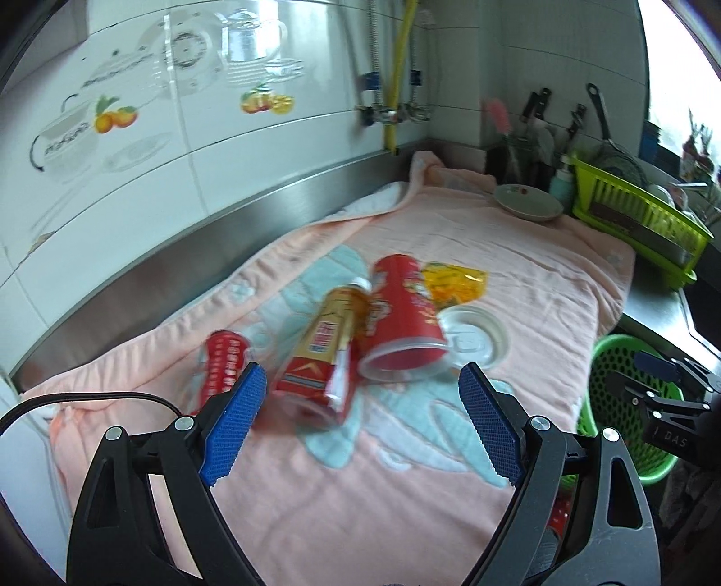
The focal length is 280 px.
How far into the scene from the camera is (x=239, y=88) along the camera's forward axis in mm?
304

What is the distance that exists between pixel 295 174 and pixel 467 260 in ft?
1.098

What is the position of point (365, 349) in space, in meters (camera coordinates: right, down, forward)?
(0.002, 0.051, 0.238)

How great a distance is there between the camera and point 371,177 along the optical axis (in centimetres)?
57.1

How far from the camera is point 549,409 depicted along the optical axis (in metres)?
0.225

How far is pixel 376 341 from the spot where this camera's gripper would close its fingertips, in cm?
10.2

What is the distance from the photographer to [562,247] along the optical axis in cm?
44.0

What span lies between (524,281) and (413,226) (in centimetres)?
23.6

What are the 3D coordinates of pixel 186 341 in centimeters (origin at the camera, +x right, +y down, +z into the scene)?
(-23.3, 6.7, 31.0)

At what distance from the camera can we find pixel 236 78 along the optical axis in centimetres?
29.1

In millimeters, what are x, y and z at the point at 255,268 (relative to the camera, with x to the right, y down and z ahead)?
(-166, -35, 408)

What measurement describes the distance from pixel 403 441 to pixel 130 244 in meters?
0.421

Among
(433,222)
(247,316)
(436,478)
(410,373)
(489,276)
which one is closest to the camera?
(436,478)

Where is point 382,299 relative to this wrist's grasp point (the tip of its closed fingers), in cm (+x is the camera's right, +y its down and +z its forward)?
(1.9, -2.7, 12.5)

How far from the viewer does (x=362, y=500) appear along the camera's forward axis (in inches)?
7.32

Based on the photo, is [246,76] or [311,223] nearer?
[246,76]

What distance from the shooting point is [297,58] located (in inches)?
13.33

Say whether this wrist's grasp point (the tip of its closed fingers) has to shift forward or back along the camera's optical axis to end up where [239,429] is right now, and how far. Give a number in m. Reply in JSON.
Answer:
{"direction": "back", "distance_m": 0.047}

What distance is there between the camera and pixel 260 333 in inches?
13.40

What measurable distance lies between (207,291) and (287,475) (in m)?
0.296

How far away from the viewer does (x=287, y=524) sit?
16.6cm

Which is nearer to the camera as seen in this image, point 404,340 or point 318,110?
point 404,340

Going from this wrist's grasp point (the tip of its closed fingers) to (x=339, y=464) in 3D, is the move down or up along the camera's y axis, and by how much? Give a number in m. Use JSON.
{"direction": "down", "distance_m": 0.120}

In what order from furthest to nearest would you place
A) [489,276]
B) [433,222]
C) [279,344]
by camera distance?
[433,222] → [489,276] → [279,344]

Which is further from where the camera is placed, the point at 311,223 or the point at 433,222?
the point at 433,222

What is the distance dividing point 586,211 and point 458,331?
46.4cm

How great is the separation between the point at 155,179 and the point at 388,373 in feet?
1.288
